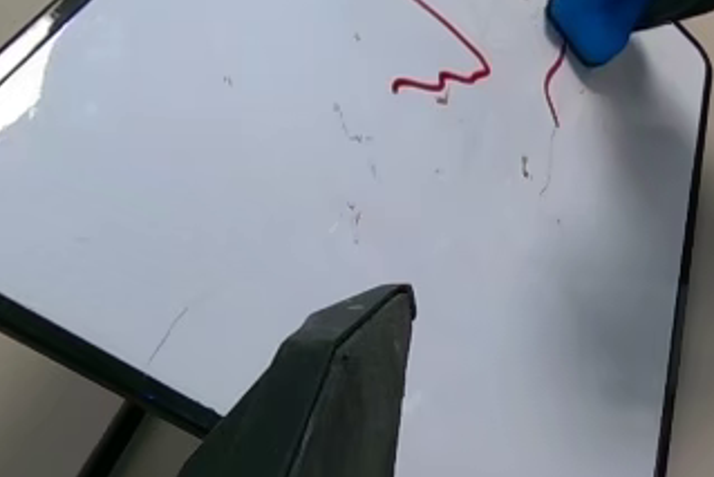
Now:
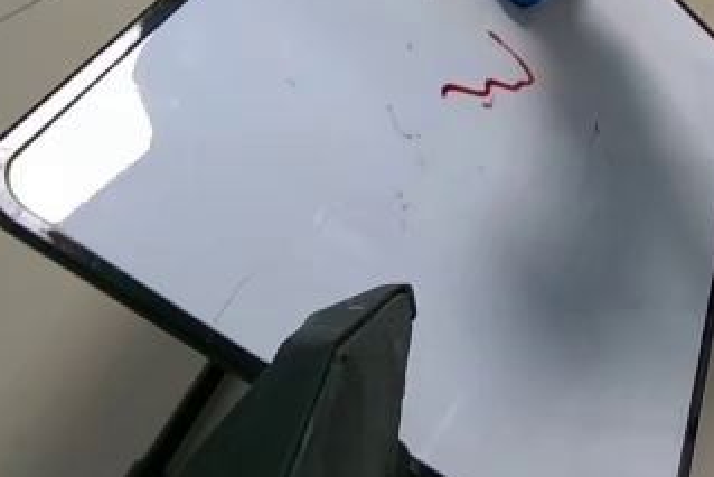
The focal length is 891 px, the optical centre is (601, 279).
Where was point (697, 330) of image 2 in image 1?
[665, 334]
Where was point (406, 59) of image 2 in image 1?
[351, 51]
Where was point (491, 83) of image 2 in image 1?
[445, 77]
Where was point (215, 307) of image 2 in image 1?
[146, 347]
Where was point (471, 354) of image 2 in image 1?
[432, 378]
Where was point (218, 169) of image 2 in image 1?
[143, 186]
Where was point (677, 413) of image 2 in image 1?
[649, 424]
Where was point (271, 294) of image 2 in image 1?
[209, 326]
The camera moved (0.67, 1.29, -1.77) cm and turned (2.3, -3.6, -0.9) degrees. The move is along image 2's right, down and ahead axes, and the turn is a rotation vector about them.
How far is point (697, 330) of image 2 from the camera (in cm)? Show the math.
Same point in image 1: (665, 334)
Lens distortion: small
Without the rotation = (665, 334) rotated by (-2.3, 3.6, 0.9) degrees = (721, 372)
Disparity in y = 372 - 330 = 42 px
Pixels from centre = 372 - 279 = 93 px
Depth = (focal length × move down - pixels from centre × move ahead) / disparity = (891 × 1.29 - 93 × (-1.77)) / 42 = (1149.39 - (-164.61)) / 42 = 1314 / 42 = 31.3 cm
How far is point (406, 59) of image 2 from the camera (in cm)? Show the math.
Same point in image 1: (351, 51)
Lens distortion: small
Without the rotation = (351, 51) rotated by (-2.3, 3.6, 0.9) degrees = (416, 89)
Disparity in y = 89 - 59 = 30 px
Pixels from centre = 89 - 279 = -190 px
Depth = (focal length × move down - pixels from centre × move ahead) / disparity = (891 × 1.29 - (-190) × (-1.77)) / 30 = (1149.39 - 336.3) / 30 = 813.09 / 30 = 27.1 cm
